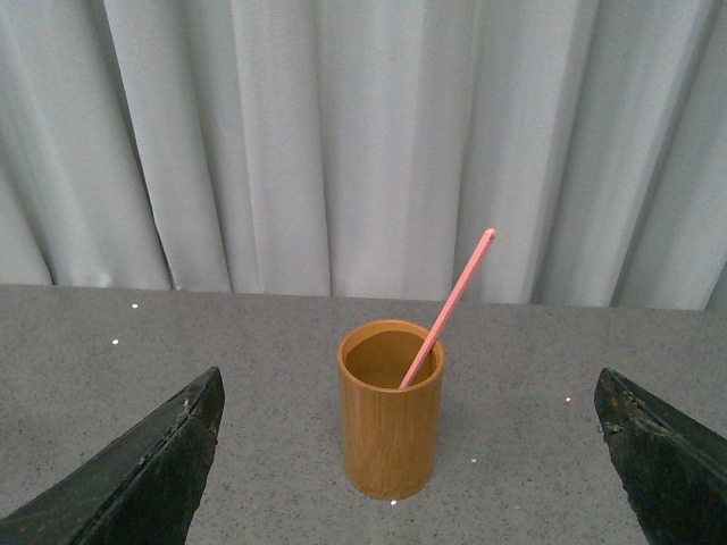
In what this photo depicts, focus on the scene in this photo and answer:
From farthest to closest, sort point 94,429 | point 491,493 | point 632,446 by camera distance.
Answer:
point 94,429 > point 491,493 > point 632,446

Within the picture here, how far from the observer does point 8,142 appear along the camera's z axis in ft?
1.890

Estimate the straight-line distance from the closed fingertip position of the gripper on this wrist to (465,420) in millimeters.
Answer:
380

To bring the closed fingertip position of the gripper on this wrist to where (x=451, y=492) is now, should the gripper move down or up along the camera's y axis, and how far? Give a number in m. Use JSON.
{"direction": "down", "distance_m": 0.160}

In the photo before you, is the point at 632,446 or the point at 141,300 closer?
the point at 632,446

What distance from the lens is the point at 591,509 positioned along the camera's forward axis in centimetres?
37.0

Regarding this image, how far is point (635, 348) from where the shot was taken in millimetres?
546

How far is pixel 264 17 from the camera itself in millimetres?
451

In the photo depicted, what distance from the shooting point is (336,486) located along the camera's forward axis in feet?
1.272

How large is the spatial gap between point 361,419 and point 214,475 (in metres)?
0.160

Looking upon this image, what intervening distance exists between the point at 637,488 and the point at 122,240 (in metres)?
0.653

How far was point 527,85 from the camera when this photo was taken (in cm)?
50.0

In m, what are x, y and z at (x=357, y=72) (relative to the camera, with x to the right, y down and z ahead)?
(-0.007, -0.229, 0.501)

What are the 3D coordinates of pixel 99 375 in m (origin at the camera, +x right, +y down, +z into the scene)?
(-0.297, 0.109, 0.503)

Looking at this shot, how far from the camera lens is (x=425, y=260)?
23.76 inches

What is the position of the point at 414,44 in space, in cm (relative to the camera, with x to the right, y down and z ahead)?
(5.2, -24.3, 46.7)

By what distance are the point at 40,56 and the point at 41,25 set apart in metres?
0.032

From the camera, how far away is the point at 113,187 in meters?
0.567

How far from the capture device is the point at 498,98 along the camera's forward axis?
20.54 inches

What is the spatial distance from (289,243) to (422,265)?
0.178 meters

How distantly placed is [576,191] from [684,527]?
1.906 ft

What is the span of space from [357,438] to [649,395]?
11.33 inches

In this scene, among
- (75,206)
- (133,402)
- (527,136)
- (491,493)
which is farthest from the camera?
(75,206)

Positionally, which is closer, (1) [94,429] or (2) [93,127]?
(1) [94,429]

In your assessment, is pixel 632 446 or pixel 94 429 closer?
pixel 632 446

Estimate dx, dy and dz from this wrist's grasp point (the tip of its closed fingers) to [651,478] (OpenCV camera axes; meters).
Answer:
(0.045, 0.014, -0.018)

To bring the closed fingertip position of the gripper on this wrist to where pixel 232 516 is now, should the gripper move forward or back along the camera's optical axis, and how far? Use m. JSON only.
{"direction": "forward", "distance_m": 0.264}
